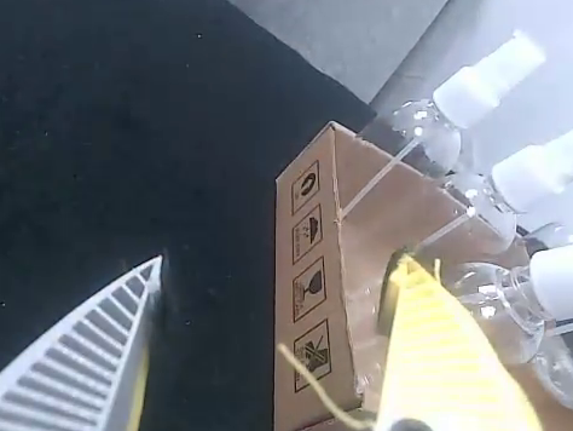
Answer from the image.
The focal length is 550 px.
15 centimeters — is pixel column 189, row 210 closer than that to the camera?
no
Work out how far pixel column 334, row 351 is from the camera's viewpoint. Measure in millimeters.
Maybe 212 millimeters.
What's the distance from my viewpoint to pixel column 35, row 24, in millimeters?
286 millimeters, roughly.
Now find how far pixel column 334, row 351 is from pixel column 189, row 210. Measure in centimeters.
About 10.8 centimeters, straight-line.
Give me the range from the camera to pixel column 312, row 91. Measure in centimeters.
43.6 centimeters from the camera.
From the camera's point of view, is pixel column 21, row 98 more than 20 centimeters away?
yes
